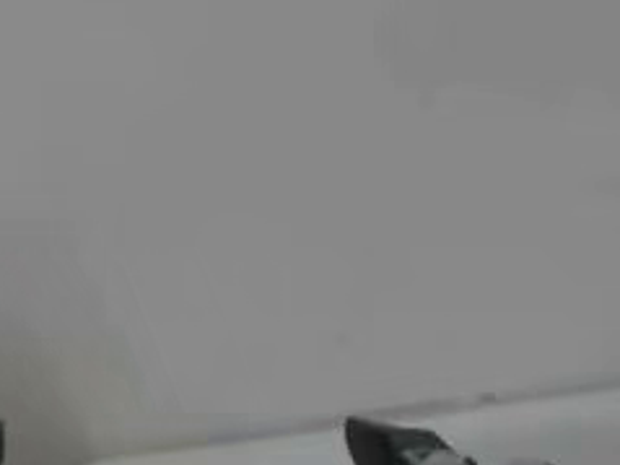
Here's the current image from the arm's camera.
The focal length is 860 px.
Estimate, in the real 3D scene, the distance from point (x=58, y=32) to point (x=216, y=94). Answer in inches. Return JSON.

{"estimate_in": 6}

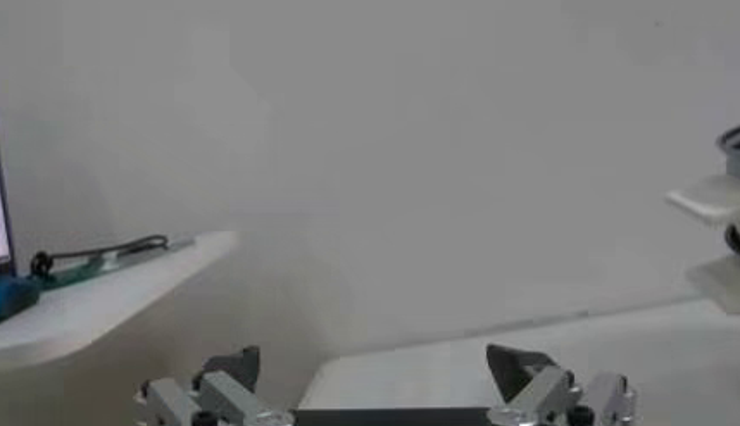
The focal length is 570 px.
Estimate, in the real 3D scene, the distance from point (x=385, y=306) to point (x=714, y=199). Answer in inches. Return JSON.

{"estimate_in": 18}

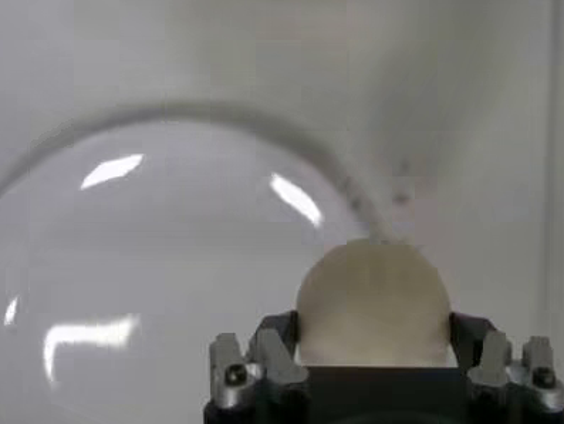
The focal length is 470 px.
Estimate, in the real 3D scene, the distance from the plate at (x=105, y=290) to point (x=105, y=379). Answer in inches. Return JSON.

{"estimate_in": 3}

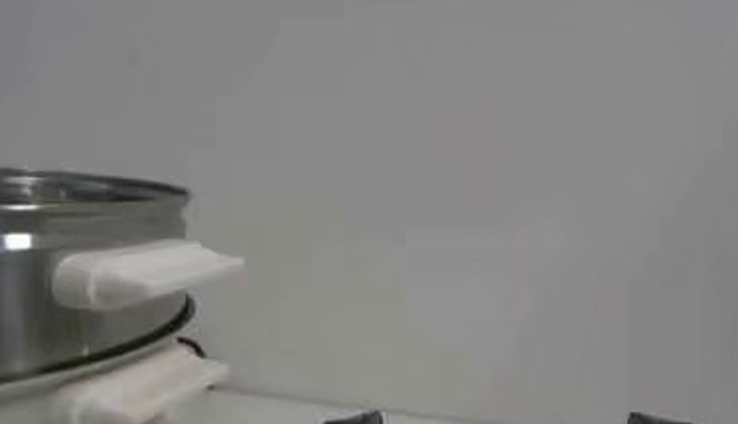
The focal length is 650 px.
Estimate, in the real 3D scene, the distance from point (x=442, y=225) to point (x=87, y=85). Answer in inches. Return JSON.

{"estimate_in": 15}

